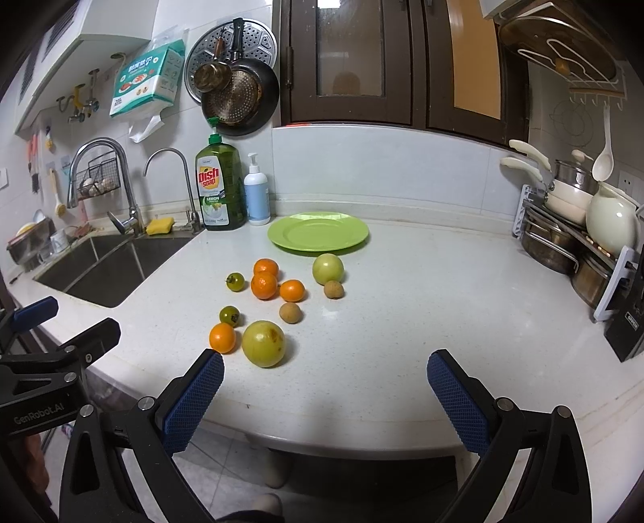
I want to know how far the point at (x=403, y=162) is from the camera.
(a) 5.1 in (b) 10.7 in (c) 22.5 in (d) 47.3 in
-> (c) 22.5 in
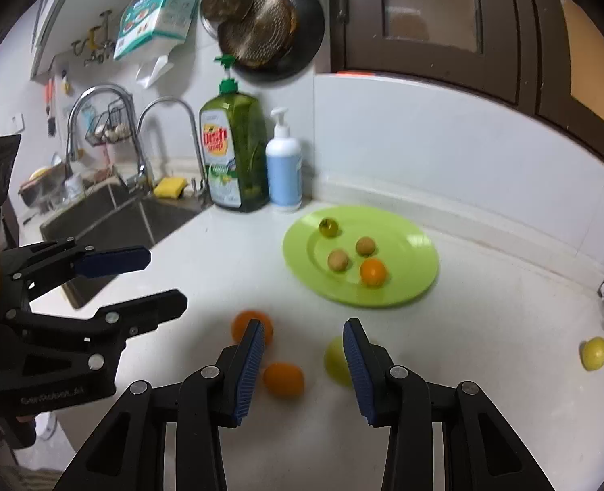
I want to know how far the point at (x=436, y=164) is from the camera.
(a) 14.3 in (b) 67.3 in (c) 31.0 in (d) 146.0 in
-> (a) 14.3 in
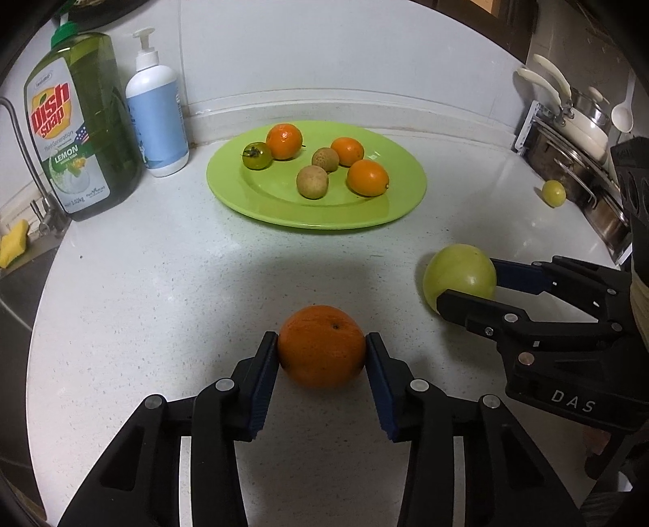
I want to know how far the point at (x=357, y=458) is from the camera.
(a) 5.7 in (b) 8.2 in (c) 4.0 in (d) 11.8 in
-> (c) 4.0 in
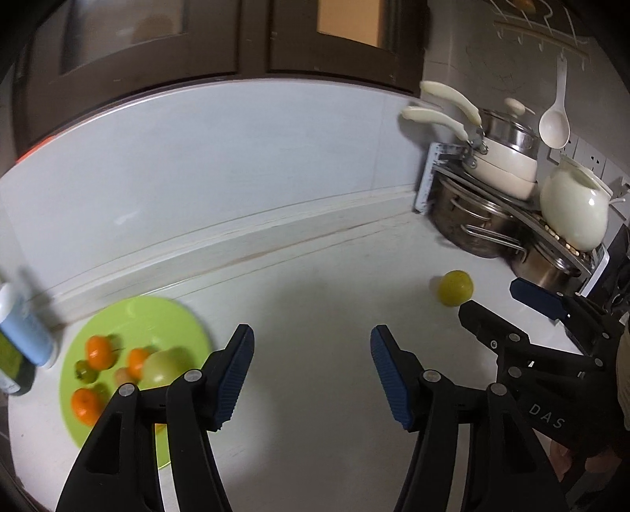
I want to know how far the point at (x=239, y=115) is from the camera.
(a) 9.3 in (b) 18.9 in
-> (a) 9.3 in
